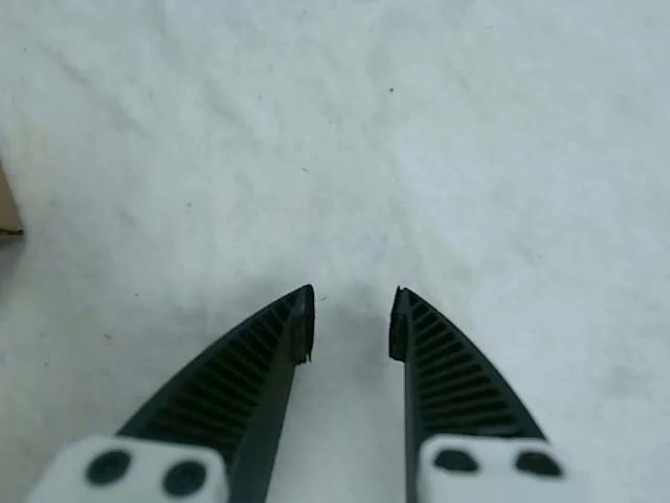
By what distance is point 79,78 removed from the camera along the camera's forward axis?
0.15m

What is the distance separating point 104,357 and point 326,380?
0.07 metres

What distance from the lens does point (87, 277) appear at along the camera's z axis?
149mm

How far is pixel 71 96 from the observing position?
0.15 m

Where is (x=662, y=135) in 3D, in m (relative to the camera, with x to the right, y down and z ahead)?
(0.100, -0.033, 0.143)

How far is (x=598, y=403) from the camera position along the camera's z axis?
0.14 meters

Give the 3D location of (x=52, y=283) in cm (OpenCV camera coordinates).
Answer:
(-8.7, 1.2, 15.0)

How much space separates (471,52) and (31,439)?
181 mm

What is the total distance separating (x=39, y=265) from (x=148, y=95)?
0.06 metres

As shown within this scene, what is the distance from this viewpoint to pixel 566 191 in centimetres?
14.3

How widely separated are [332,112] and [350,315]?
0.06 m

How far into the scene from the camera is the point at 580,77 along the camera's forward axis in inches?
5.73

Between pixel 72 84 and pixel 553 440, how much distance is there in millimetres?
183

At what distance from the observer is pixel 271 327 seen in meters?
0.12

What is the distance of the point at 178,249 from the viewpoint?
5.84 inches

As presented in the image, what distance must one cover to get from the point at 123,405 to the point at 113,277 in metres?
0.04

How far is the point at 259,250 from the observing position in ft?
0.48

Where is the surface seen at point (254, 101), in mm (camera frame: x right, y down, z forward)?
(-23, -45, 150)
